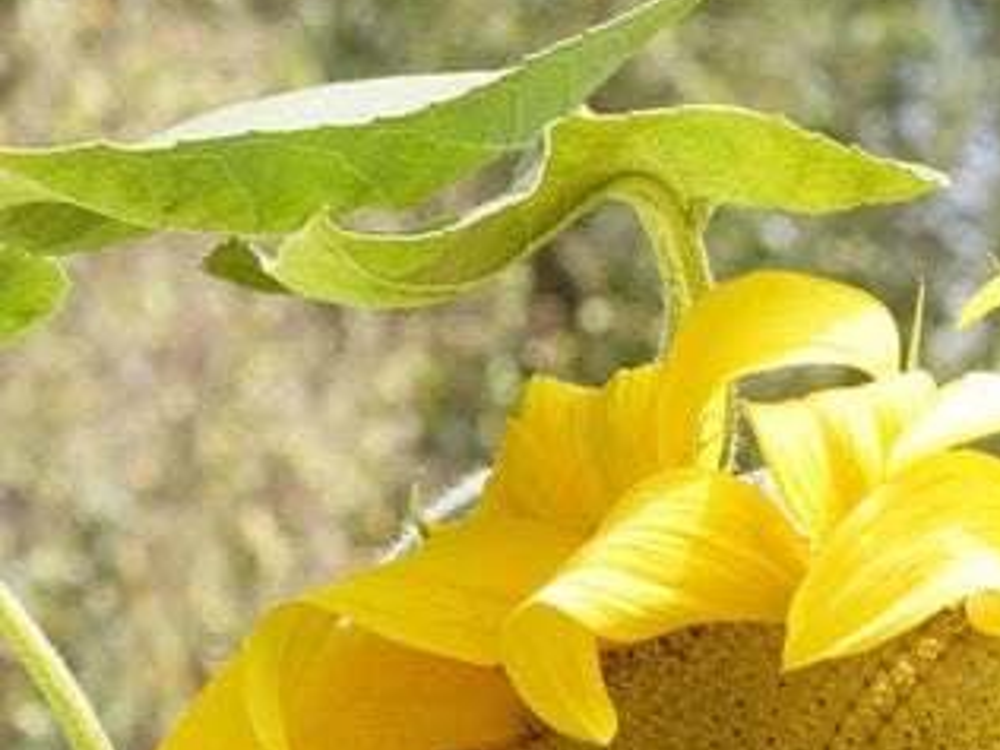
What distance is the yellow-green leaf located at 574,191 from the camera at? (Unit: inches) Answer in a sentence.
The camera is 38.5in from the yellow-green leaf located at 574,191.
